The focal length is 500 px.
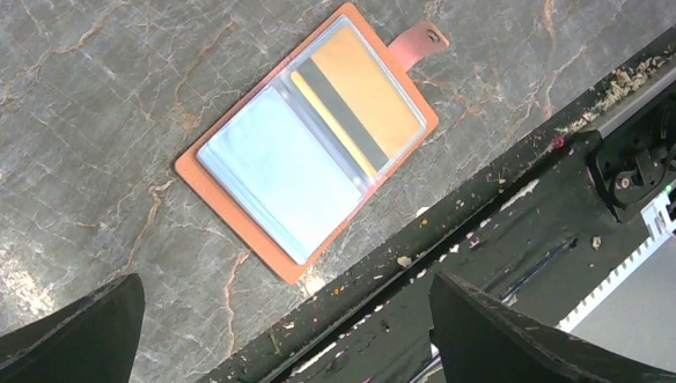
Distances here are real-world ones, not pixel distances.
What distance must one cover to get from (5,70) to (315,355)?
24.8 cm

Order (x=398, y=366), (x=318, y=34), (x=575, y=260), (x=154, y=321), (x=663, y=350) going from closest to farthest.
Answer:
1. (x=154, y=321)
2. (x=318, y=34)
3. (x=398, y=366)
4. (x=575, y=260)
5. (x=663, y=350)

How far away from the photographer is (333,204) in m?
0.322

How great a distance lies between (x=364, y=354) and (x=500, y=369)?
25.4 centimetres

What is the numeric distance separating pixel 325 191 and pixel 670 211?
1.177 feet

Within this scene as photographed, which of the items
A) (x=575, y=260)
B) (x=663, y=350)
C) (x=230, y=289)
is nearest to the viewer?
(x=230, y=289)

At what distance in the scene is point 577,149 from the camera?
0.432 meters

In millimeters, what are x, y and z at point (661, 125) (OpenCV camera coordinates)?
(270, -54, 449)

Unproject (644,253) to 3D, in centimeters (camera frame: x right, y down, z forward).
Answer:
(26.9, 5.6, 46.3)

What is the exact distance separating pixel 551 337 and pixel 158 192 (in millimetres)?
237

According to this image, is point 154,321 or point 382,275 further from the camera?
point 382,275

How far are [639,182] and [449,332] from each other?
1.252ft

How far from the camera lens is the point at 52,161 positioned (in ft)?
0.850

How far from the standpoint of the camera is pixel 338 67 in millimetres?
327

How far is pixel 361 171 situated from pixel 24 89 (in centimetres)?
20.1

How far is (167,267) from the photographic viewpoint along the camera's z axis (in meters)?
0.285

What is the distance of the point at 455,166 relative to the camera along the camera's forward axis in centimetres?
37.6

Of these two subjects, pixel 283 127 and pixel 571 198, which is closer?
pixel 283 127

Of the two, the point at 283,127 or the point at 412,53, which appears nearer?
the point at 283,127

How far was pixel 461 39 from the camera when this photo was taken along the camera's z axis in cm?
37.9

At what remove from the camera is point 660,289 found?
47.4 centimetres

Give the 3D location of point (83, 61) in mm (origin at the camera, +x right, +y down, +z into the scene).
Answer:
(-139, -71, 267)

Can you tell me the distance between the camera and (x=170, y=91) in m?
0.287
